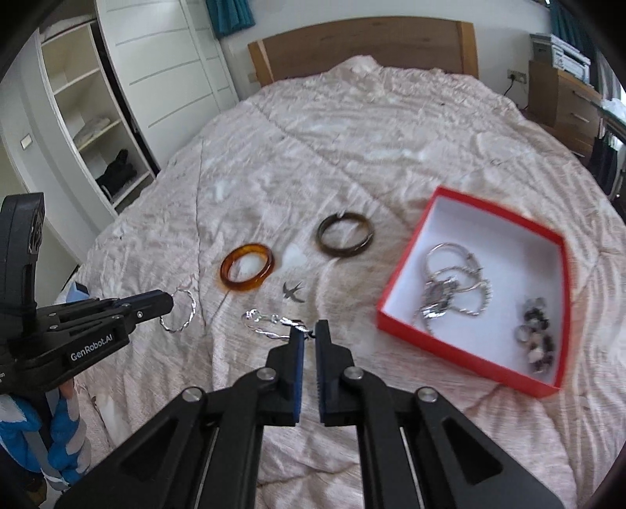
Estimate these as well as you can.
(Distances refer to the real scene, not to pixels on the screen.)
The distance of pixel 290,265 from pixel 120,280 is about thirty-seven centimetres.
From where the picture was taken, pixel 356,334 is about twenty-two centimetres away.
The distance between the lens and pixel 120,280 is thirty-seven centimetres.
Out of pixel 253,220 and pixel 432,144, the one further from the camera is pixel 432,144.
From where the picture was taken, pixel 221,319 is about twenty-six centimetres away.
